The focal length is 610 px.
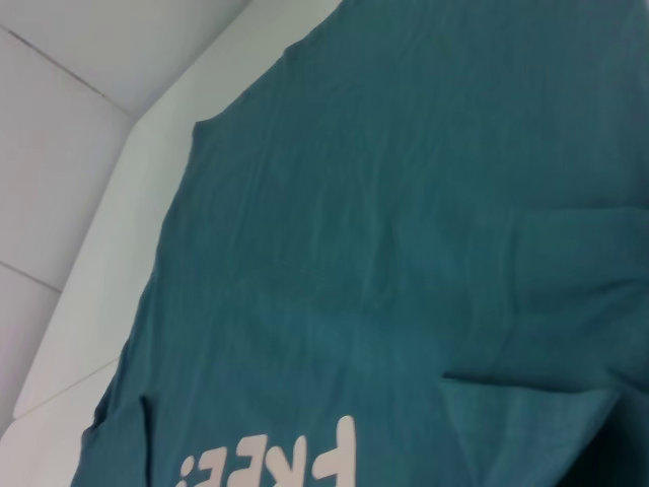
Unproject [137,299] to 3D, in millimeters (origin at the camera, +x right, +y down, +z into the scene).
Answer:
(-214, 59, 689)

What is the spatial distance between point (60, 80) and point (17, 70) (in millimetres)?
72

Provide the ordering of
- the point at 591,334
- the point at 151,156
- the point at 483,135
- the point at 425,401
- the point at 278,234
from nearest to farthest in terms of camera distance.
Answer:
the point at 591,334, the point at 425,401, the point at 483,135, the point at 278,234, the point at 151,156

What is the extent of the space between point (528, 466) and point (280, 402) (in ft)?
0.587

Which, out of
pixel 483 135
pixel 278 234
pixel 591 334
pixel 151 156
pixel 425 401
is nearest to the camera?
pixel 591 334

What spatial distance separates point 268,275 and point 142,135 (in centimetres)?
72.9

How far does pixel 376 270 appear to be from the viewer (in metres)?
0.371

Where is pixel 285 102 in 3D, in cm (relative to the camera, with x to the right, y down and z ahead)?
(-4.6, -15.0, 64.1)

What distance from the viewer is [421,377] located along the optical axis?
297mm

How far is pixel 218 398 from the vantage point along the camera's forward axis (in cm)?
44.0

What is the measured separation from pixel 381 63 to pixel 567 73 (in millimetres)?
209

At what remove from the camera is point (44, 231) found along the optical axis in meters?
1.012

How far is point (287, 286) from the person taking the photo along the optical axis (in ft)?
1.456

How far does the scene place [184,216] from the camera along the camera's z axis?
699mm

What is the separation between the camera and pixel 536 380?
0.814 ft

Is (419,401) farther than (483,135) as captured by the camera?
No

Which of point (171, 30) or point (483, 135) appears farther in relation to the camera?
point (171, 30)

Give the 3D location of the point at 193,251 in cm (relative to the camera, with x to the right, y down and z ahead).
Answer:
(-13.8, 0.4, 62.3)

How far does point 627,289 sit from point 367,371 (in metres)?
0.141

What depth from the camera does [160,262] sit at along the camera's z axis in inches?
26.69

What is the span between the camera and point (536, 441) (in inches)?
9.27

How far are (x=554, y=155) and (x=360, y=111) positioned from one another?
219mm

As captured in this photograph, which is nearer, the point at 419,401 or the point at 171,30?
the point at 419,401
